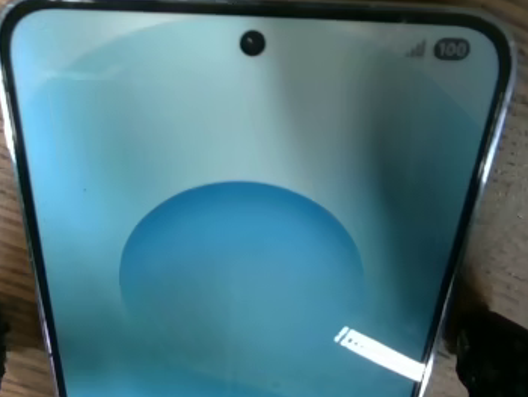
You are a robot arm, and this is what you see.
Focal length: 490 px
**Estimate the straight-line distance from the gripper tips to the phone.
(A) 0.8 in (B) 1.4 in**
B

